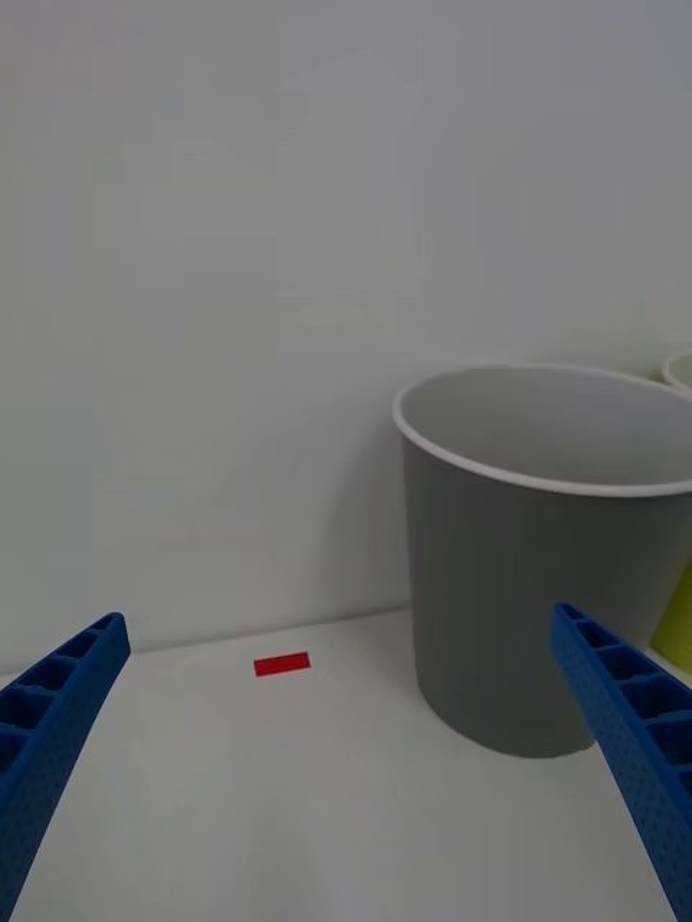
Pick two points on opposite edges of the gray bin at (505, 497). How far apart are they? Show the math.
Real size ≈ 28.2 cm
Opposite edges: (542, 366), (542, 755)
Size in the image = 755 - 366 = 389 px
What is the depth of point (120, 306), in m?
0.368
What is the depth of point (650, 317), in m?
0.463
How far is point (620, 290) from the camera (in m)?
0.447
